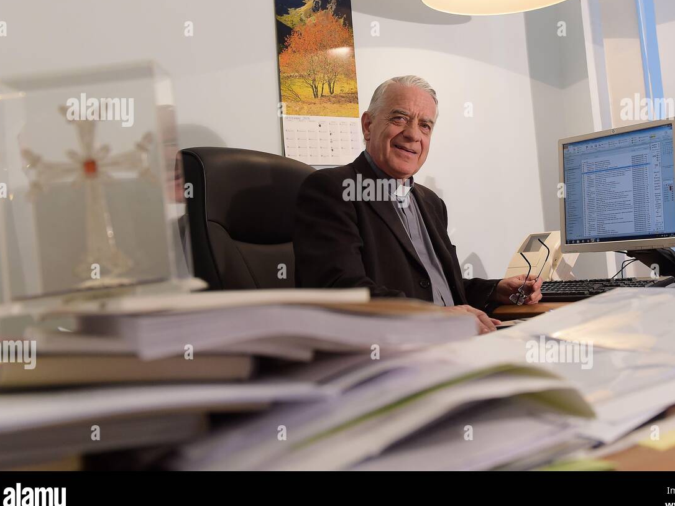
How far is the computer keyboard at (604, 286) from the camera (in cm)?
181.5
